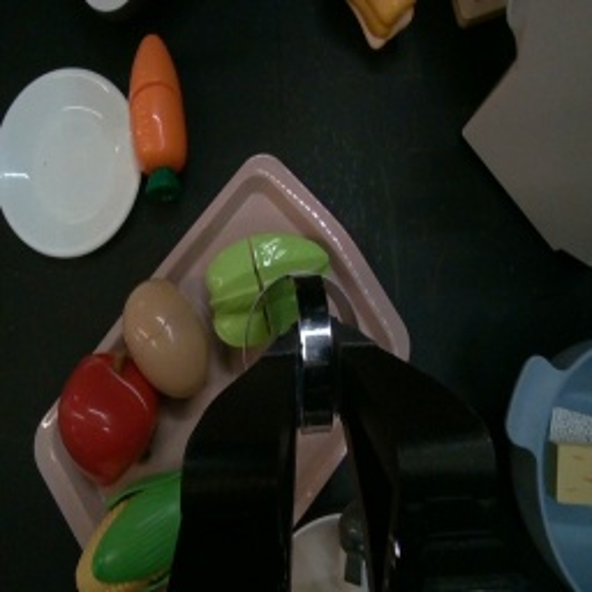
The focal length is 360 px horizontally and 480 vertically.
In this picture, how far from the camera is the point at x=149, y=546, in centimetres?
That's 19 cm.
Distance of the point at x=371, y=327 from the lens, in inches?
I'd estimate 10 in.
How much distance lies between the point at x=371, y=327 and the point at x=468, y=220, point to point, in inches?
It comes to 4 in.
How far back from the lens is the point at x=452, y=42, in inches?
The point at x=452, y=42 sits about 11 in away.
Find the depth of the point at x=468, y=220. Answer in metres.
That's 0.26 m.
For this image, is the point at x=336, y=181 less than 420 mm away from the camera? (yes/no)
yes
